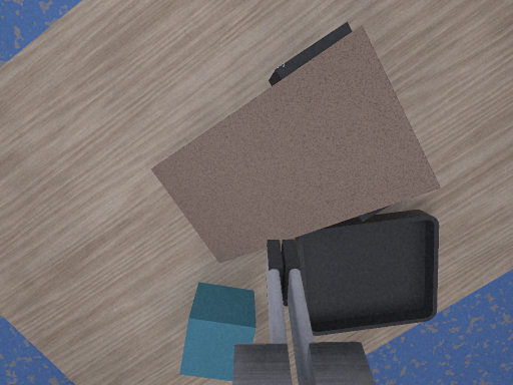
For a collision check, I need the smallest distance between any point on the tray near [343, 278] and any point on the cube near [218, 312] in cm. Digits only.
4.3
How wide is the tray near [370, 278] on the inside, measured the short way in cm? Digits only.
9.5
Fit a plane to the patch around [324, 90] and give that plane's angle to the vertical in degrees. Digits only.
63
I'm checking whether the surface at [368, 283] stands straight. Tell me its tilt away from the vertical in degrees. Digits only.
90
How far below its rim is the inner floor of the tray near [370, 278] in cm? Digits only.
1.3
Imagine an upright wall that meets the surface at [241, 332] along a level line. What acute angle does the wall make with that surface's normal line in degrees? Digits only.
0
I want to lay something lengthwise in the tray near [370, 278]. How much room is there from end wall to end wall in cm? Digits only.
11.2
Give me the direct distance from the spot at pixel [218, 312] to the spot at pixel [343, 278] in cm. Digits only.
11.6
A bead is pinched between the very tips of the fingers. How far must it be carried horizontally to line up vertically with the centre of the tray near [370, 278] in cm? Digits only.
12.0
